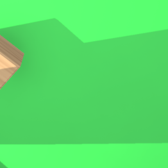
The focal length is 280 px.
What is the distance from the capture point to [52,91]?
0.288 metres

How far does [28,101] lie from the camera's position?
29.1 cm

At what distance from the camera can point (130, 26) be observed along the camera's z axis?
26.1 centimetres

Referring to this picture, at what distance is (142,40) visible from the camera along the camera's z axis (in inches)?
10.57

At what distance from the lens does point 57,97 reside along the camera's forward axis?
292 mm

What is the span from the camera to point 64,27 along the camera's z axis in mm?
257

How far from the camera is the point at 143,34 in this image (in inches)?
10.48

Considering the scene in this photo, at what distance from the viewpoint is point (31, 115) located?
11.80 inches

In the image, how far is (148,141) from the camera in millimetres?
330
